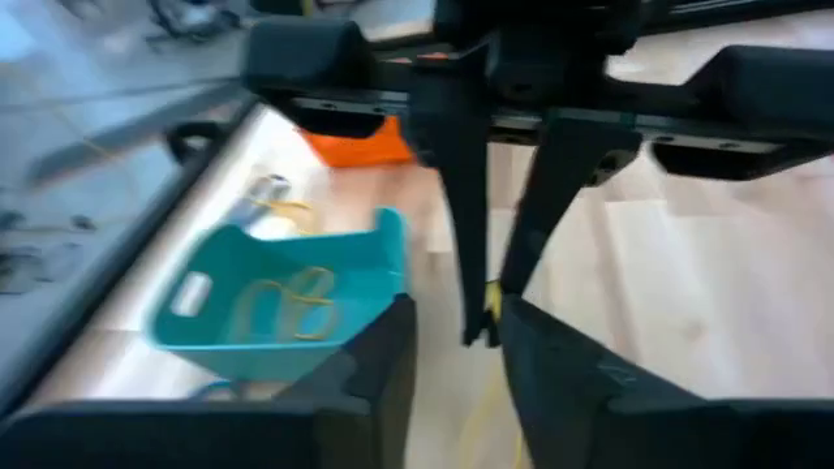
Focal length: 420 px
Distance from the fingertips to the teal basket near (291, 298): 0.229 m.
